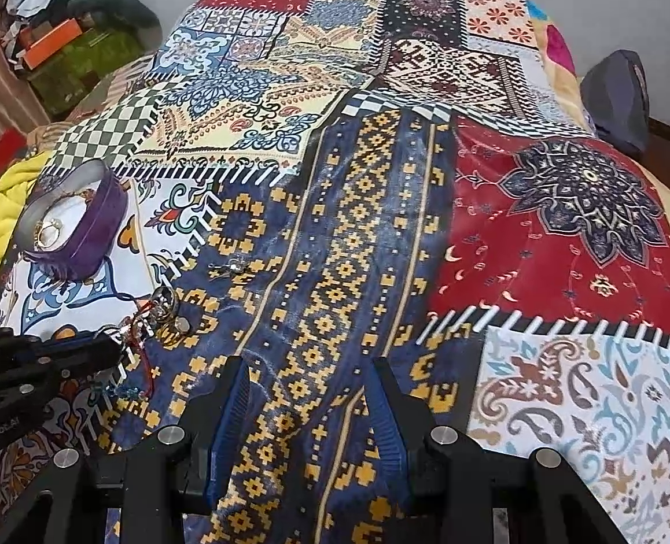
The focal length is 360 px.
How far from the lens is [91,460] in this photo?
0.06 meters

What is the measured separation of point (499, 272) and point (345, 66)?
1.096 ft

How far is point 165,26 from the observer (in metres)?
1.29

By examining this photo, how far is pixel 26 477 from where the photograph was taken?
4.53 inches

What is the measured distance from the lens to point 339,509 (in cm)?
11.4

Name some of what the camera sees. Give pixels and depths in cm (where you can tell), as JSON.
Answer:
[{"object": "patchwork cloth", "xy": [574, 245], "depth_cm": 14.3}, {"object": "tin", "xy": [105, 213], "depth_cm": 21.7}, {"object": "dark bag", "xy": [614, 88]}]

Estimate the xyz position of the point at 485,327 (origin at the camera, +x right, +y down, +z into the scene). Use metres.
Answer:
(0.059, 0.021, 0.130)

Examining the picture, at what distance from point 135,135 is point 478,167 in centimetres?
29.5

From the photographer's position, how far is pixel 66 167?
0.29 m

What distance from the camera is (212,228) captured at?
0.23 meters

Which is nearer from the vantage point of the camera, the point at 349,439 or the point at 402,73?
the point at 349,439

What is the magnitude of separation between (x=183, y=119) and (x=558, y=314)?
305 mm

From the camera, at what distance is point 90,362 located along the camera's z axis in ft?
0.48

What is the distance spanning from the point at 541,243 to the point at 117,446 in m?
0.23

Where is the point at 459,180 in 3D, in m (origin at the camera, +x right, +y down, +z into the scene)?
(0.076, -0.055, 0.203)

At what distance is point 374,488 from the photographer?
0.11 metres

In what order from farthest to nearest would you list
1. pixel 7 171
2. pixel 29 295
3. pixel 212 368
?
pixel 7 171 > pixel 29 295 > pixel 212 368

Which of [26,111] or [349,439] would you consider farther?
[26,111]
